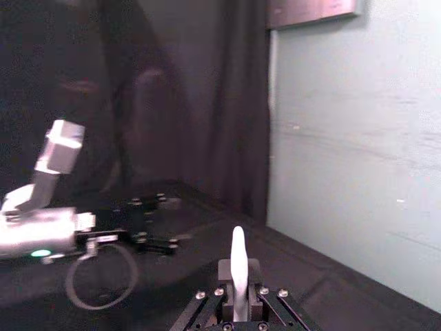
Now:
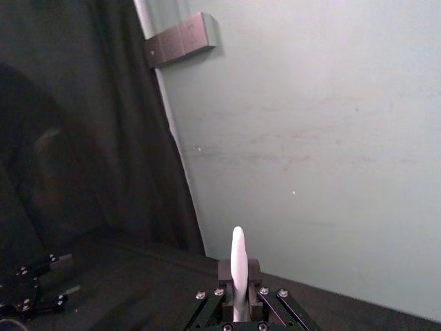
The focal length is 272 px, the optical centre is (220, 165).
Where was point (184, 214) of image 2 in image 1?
[257, 191]
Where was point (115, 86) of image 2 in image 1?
[228, 40]
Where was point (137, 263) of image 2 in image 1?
[222, 227]
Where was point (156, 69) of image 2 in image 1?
[274, 31]
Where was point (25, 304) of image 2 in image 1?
[142, 237]
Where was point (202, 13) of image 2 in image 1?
out of view
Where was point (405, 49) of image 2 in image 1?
out of view
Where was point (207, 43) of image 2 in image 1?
[354, 9]
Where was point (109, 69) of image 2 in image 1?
[228, 20]
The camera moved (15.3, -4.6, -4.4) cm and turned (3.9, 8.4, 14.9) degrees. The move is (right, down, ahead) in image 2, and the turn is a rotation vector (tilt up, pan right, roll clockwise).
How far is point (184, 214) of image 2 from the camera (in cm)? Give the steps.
In image 1: (257, 191)
Lens distortion: small
With the camera's turn undone = (257, 191) rotated by (-3.9, -8.4, -14.9) degrees = (225, 204)
Disparity in x = 225 - 184 = 41 px
Pixels from centre = 225 - 220 = 5 px
Depth = (focal length * move right - pixels from centre * move ahead) / disparity = (272 * 15.3 - 5 * (-4.4)) / 41 = (4161.6 - (-22)) / 41 = 4183.6 / 41 = 102.0 cm
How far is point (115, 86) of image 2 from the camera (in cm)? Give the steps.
In image 1: (228, 40)
Lens distortion: small
With the camera's turn undone = (228, 40) rotated by (-3.9, -8.4, -14.9) degrees = (159, 67)
Disparity in x = 159 - 115 = 44 px
Pixels from centre = 159 - 220 = -61 px
Depth = (focal length * move right - pixels from centre * move ahead) / disparity = (272 * 15.3 - (-61) * (-4.4)) / 44 = (4161.6 - 268.4) / 44 = 3893.2 / 44 = 88.5 cm
